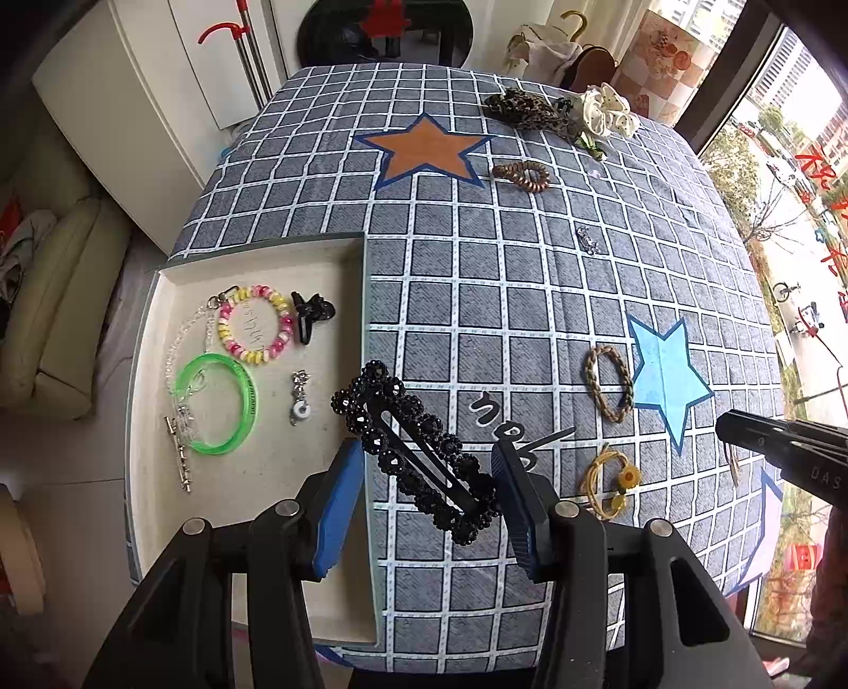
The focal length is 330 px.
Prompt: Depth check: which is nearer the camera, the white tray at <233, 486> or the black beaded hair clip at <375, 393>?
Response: black beaded hair clip

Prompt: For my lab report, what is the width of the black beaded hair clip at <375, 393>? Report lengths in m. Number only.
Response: 0.025

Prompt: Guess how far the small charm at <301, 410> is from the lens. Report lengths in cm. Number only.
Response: 21.9

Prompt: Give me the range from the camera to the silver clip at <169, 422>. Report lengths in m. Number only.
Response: 0.209

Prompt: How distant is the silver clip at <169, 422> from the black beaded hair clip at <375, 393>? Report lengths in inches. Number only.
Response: 8.6

